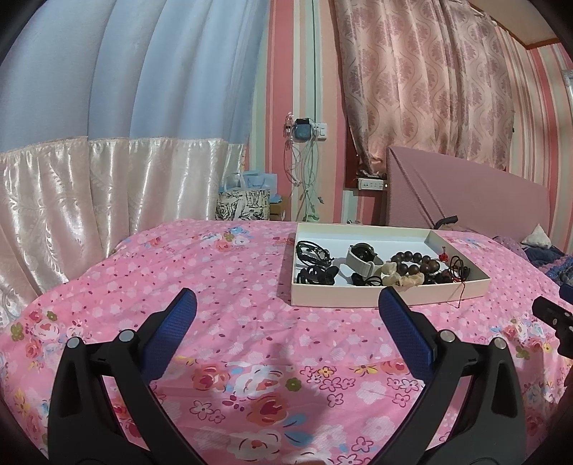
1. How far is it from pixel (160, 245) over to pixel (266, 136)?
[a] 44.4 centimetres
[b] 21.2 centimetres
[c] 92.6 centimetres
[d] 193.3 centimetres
c
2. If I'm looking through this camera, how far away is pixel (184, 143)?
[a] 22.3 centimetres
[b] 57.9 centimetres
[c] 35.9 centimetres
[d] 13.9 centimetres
b
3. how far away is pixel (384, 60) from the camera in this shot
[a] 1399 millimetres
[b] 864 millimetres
b
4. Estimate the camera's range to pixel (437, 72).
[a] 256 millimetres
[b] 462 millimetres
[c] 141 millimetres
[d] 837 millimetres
d
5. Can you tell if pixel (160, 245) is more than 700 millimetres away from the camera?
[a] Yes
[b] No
b
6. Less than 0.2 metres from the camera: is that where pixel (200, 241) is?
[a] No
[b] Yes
a
